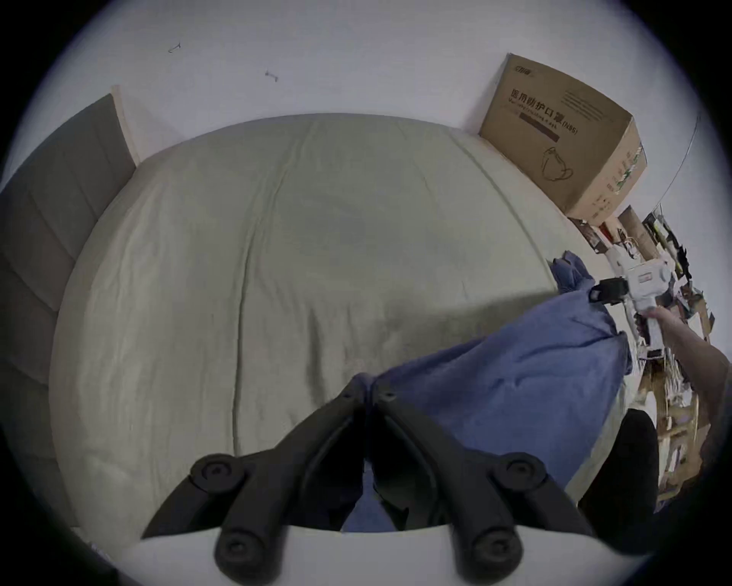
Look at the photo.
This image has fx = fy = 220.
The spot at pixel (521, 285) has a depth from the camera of 28.6 cm.
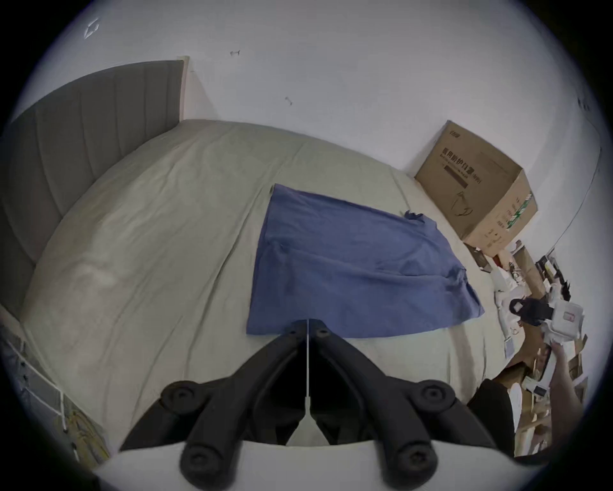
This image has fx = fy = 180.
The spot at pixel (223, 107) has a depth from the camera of 70.2 cm.
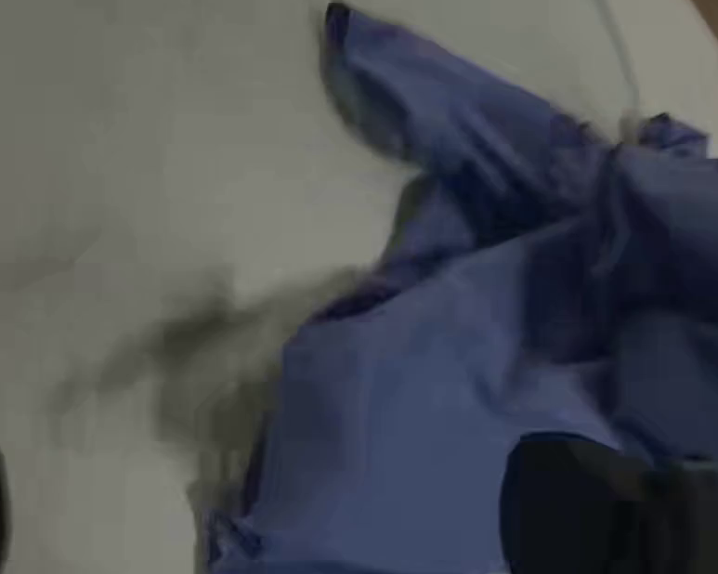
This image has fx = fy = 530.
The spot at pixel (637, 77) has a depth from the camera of 39.2 cm.
